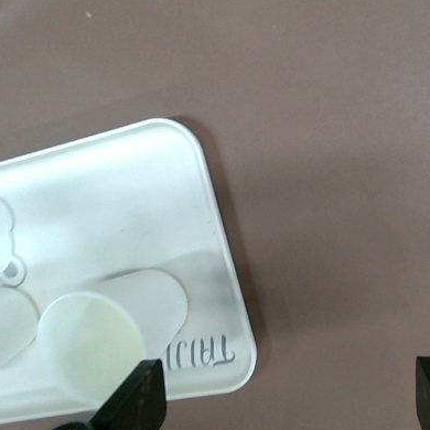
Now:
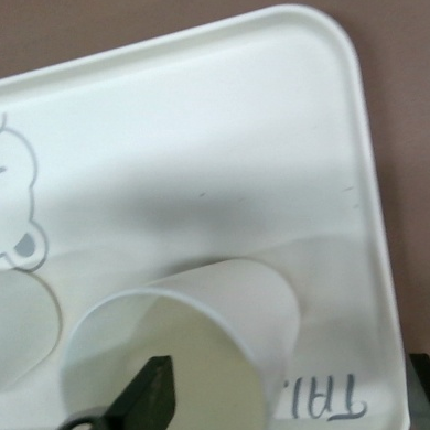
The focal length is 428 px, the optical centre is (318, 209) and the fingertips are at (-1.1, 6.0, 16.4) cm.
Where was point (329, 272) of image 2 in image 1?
[202, 273]
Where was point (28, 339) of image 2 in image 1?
[18, 331]
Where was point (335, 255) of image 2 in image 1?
[205, 262]
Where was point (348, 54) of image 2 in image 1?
[194, 144]
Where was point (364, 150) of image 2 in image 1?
[212, 200]
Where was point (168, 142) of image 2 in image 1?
[96, 200]
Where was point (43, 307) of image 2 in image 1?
[26, 309]
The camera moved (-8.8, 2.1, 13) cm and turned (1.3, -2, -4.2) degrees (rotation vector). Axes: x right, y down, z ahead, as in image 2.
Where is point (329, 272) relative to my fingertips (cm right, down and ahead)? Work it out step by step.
In image 1: (202, 273)
Lens distortion: small
Corrected for the turn = (202, 273) rotated by (-1.3, 2, 4.2) degrees = (213, 274)
Parallax in x = 213 − 329 = -116 px
Pixels from centre = 213 − 318 = -105 px
Depth = (focal length × move right − pixels from centre × move ahead) / parallax = (428 × (-8.8) − (-105) × 13) / (-116) = (-3766.4 − (-1365)) / (-116) = -2401.4 / (-116) = 20.7 cm
Right of the camera = (x − centre x) × depth / focal length = (329 − 318) × 20.7 / 428 = 0.5 cm
Down from the camera = (y − centre y) × depth / focal length = (272 − 209) × 20.7 / 428 = 3.0 cm
From the fingertips = (right, down, depth) − fingertips = (0.5, 3.0, 20.7) − (-1.1, 6.0, 16.4) = (1.6, -3.0, 4.3) cm
Between the fingers? no
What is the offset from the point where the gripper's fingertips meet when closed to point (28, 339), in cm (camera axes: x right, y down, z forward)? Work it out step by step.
In image 1: (18, 331)
Lens distortion: small
Corrected for the turn = (18, 331) rotated by (-1.3, 2, 4.2) degrees = (30, 317)
Parallax in y = 317 − 339 = -22 px
Pixels from centre = 317 − 209 = 108 px
Depth = (focal length × move down − pixels from centre × move ahead) / parallax = (428 × 2.1 − 108 × 13) / (-22) = (898.8 − 1404) / (-22) = -505.2 / (-22) = 23.0 cm
Right of the camera ≈ -15.7 cm
Down from the camera ≈ 7.1 cm
From the fingertips = (right, down, depth) − fingertips = (-15.7, 7.1, 23.0) − (-1.1, 6.0, 16.4) = (-14.6, 1.1, 6.6) cm
Between the fingers? no
